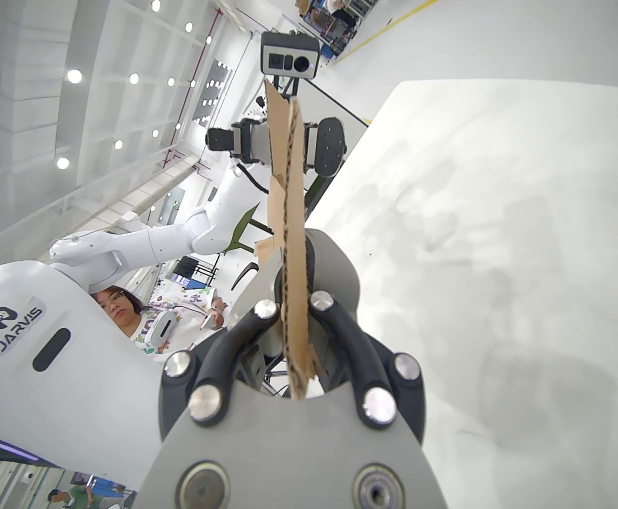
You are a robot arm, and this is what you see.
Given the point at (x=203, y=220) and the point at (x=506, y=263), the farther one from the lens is the point at (x=203, y=220).
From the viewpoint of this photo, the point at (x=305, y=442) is 5 cm away.
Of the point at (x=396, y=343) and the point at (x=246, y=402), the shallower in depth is the point at (x=246, y=402).
